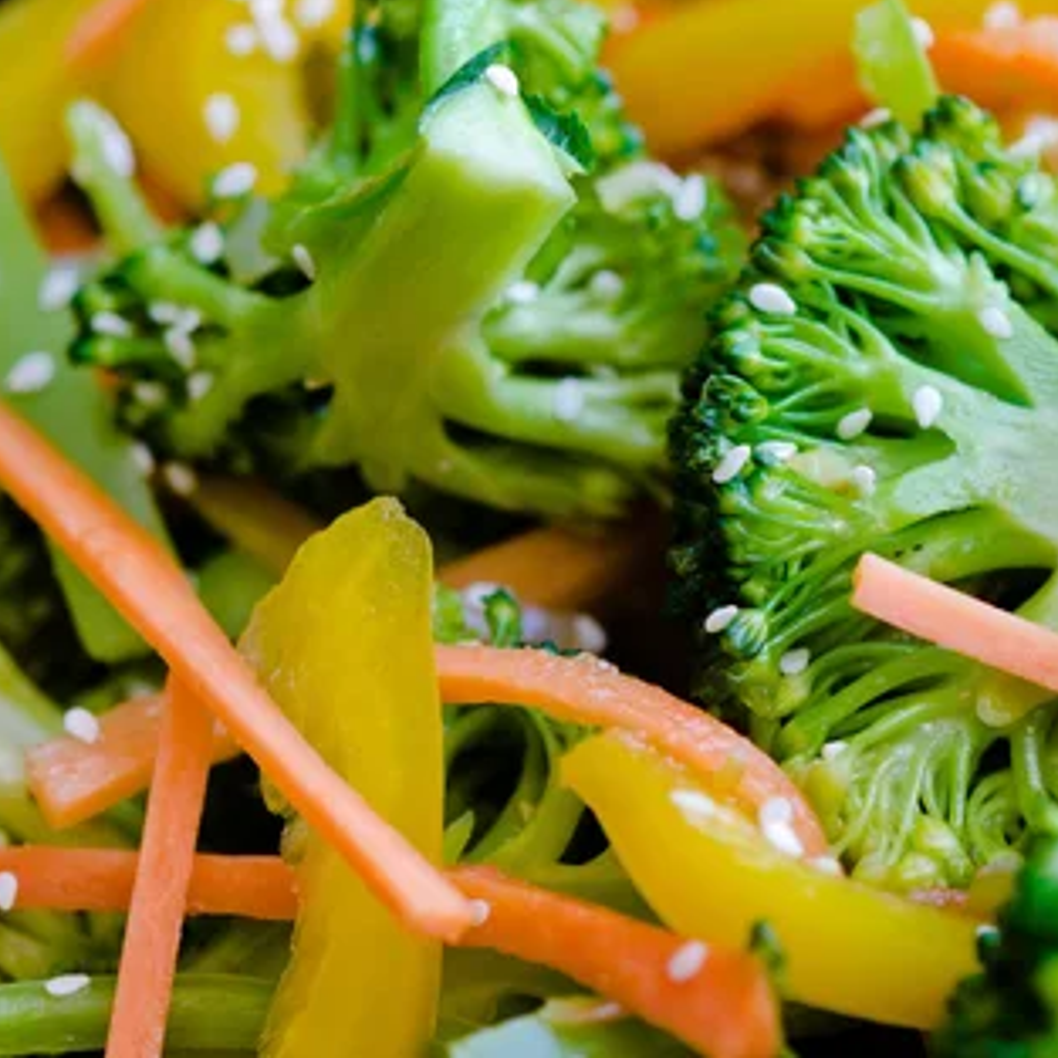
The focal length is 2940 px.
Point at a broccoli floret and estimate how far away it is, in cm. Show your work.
Position in the image: (965, 478)
Edge pixels: (931, 113), (998, 850)
Apparent size = √((998 - 931)² + (850 - 113)²) = 740 px
Real size ≈ 4.9 cm
Depth = focal length × real size / apparent size = 2940 × 4.9 / 740 = 19.5 cm
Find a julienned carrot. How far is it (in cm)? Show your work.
Position in the image: (464, 677)
Edge pixels: (32, 752), (762, 752)
Apparent size = 762 - 32 = 730 px
Real size ≈ 4.7 cm
Depth = focal length × real size / apparent size = 2940 × 4.7 / 730 = 18.9 cm
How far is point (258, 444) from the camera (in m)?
0.22
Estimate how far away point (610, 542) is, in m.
0.22
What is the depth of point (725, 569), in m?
0.19
